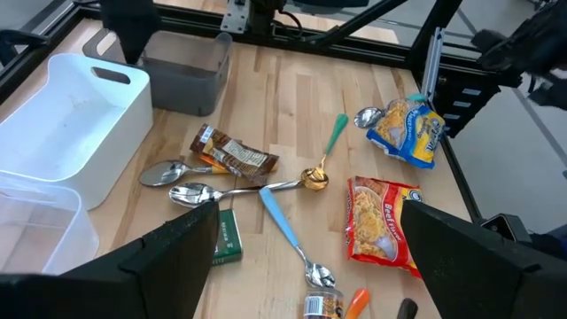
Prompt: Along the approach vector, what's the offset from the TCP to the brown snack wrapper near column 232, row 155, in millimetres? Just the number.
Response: 300

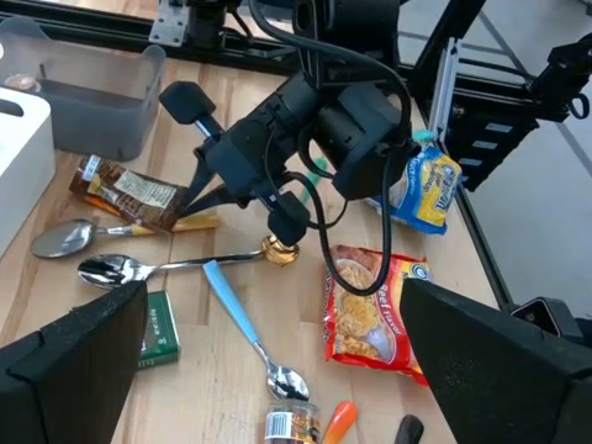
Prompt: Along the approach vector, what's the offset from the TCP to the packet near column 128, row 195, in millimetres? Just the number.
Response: 320

